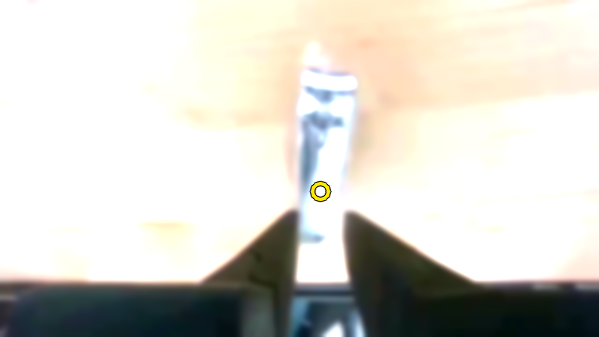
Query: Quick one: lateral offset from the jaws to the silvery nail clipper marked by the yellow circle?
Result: left by 0.2 centimeters
